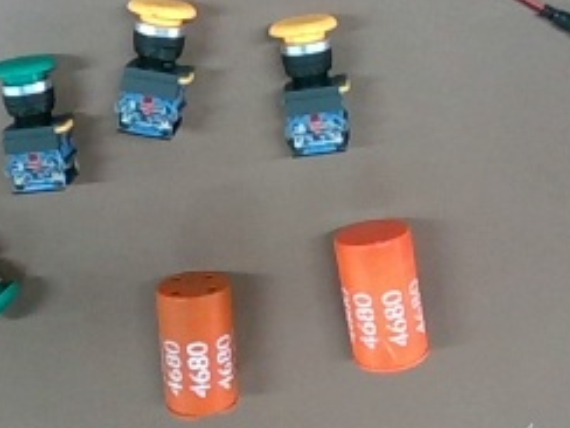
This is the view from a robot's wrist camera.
Measure longest side of the orange cylinder at pixel (197, 330).
about 8.5 cm
Not the length, the width: how wide is the orange cylinder at pixel (197, 330)?
about 4.2 cm
how far away is the orange cylinder at pixel (197, 330) from the camera in this shot
about 53.6 cm
